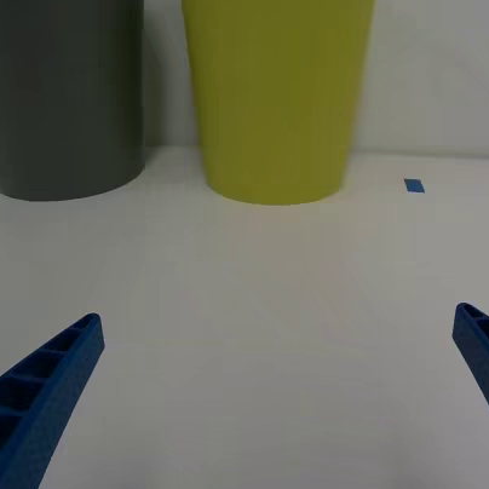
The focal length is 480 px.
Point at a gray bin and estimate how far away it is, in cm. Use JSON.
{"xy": [67, 74], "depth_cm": 42.5}
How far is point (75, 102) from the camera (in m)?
0.441
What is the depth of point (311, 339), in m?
0.298
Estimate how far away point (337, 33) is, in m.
0.414
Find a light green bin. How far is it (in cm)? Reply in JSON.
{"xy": [282, 74], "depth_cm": 41.9}
